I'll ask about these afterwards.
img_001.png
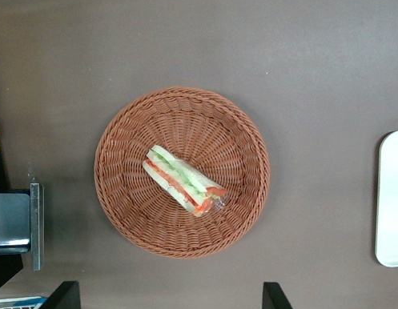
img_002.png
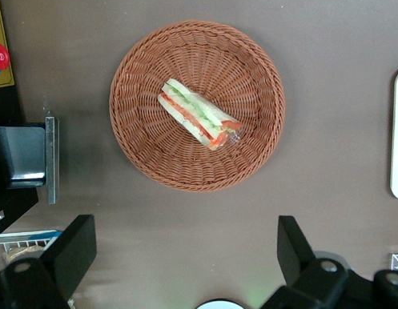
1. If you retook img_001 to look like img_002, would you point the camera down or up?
down
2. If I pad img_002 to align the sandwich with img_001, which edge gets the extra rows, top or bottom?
top
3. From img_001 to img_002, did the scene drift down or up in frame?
up
